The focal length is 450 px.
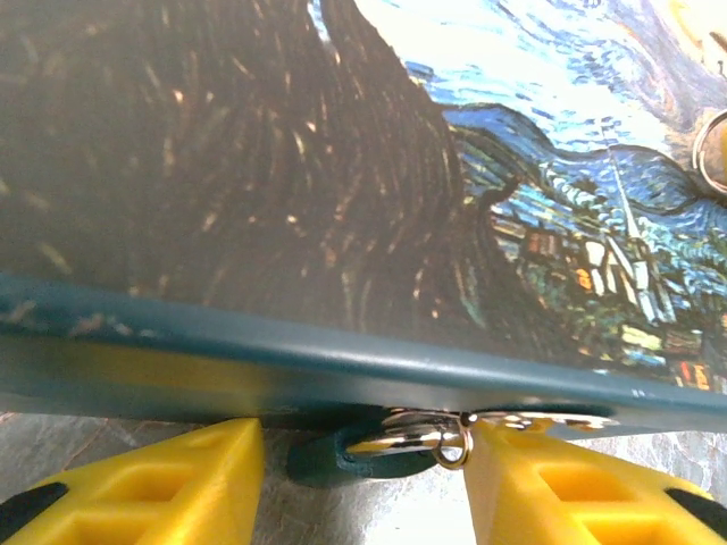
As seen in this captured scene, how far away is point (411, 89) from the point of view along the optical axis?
0.063 m

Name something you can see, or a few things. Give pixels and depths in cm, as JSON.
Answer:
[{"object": "padlock", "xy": [452, 444], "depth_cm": 8.5}]

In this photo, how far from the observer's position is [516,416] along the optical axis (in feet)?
0.239

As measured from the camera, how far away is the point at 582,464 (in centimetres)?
7.0

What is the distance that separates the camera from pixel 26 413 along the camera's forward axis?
82mm

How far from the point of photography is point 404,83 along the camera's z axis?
0.205ft

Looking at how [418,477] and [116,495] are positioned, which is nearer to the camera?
[116,495]

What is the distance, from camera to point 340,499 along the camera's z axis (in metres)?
0.106

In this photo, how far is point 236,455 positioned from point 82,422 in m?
0.035

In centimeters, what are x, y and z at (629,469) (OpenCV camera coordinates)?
(4.2, 3.0, 6.9)

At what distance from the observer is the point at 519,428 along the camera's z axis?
0.081 m

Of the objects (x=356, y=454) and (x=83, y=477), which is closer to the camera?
(x=83, y=477)

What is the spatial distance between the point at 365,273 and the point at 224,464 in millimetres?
43

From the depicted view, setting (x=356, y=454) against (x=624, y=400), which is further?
(x=356, y=454)

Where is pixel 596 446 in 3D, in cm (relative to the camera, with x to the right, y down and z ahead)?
(8.3, 6.0, 15.4)

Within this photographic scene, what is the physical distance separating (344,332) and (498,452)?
0.043 metres

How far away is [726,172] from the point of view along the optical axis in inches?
3.67

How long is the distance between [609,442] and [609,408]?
4.33 inches
